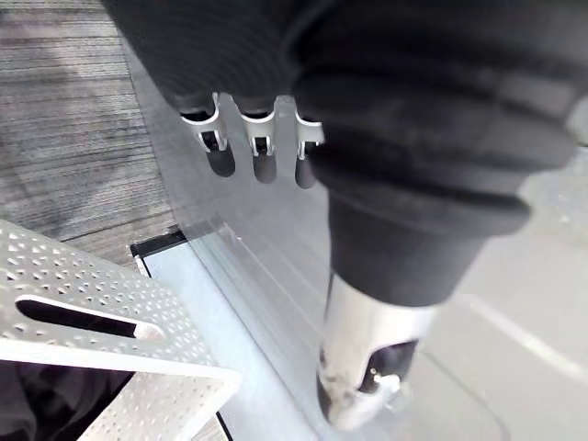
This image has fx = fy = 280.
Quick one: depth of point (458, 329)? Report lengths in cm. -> roughly 14.7 cm
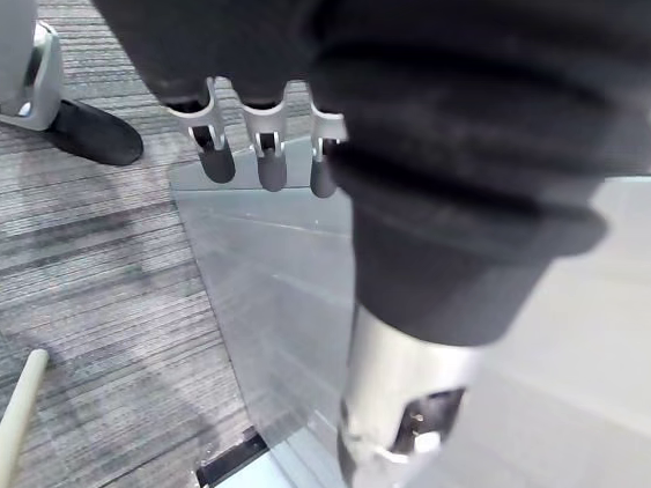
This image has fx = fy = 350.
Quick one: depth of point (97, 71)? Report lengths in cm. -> roughly 48.8 cm
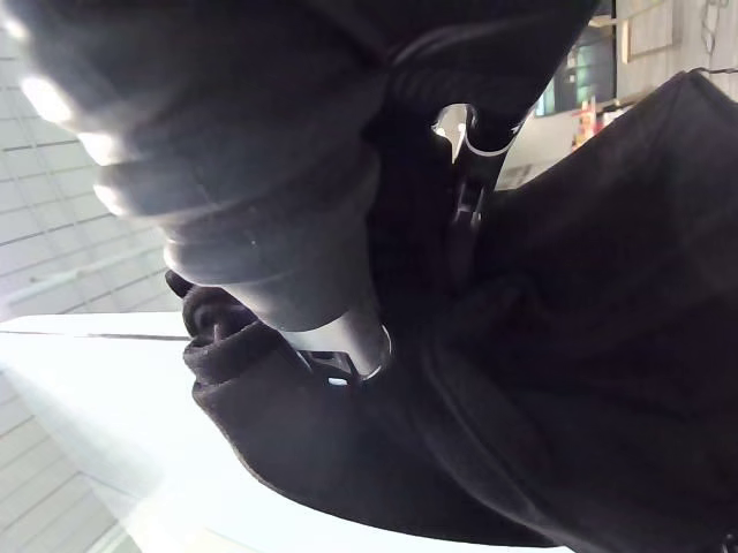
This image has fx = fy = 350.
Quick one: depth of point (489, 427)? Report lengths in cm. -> roughly 8.1 cm
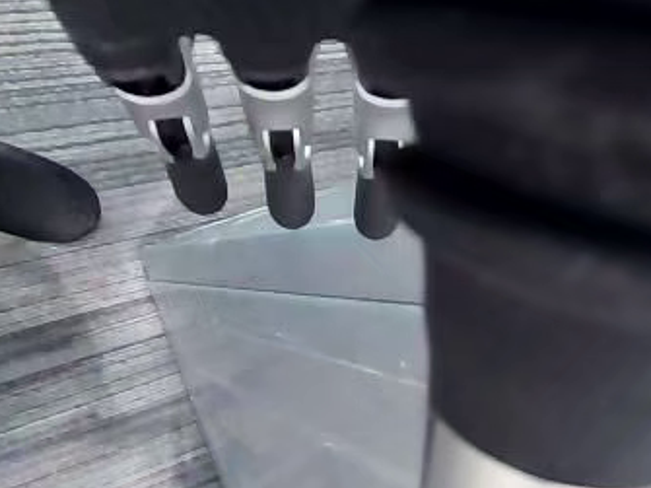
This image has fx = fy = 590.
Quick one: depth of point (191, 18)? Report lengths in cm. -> roughly 7.3 cm
